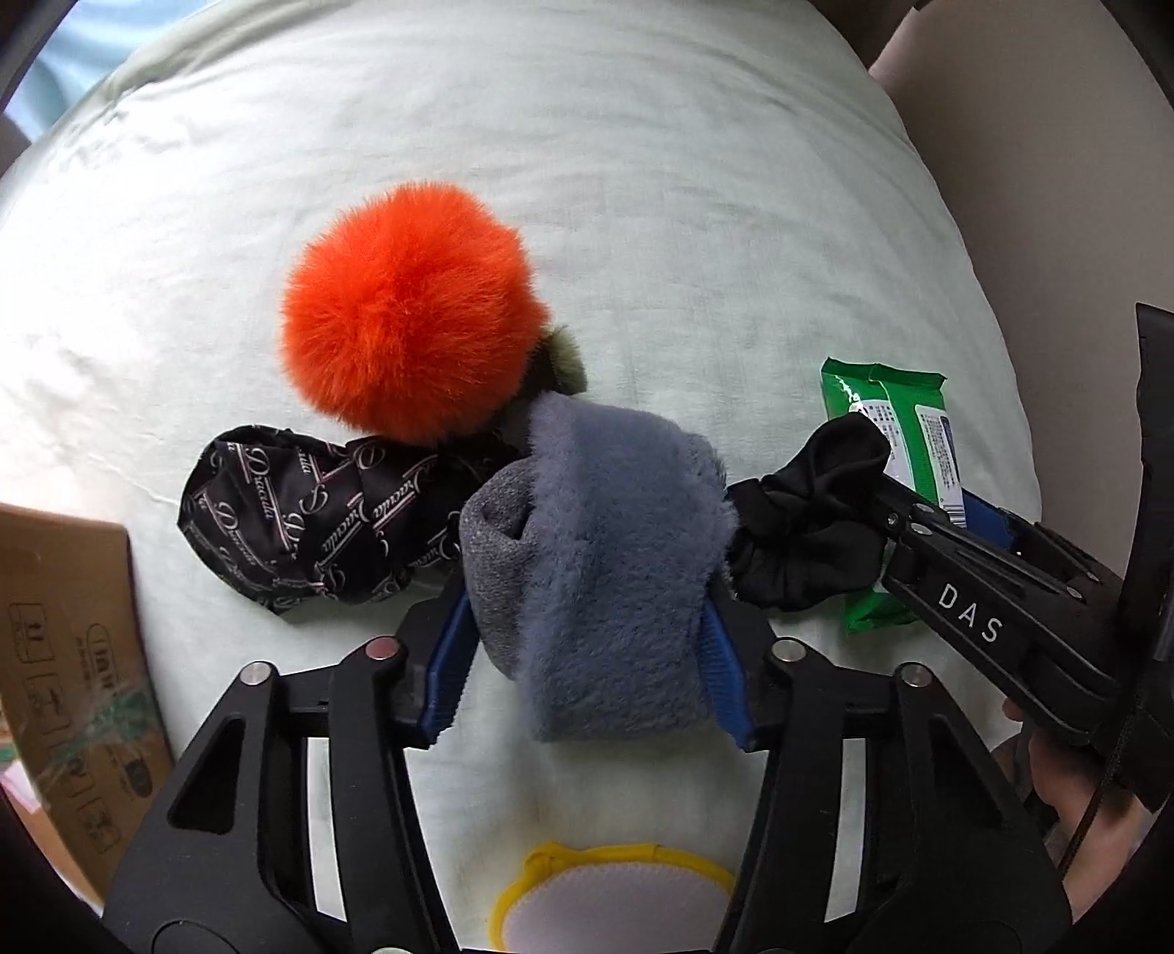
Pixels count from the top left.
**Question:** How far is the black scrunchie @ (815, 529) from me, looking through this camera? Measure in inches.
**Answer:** 5.2 inches

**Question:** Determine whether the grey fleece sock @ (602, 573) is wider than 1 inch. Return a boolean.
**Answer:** True

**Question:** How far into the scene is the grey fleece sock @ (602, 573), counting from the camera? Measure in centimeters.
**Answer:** 8.9 centimeters

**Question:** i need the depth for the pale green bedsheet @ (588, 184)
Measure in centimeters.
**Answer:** 17.7 centimeters

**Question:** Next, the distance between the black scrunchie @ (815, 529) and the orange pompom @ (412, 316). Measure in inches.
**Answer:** 5.1 inches

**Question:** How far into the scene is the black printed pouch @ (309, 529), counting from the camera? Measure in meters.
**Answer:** 0.103 meters

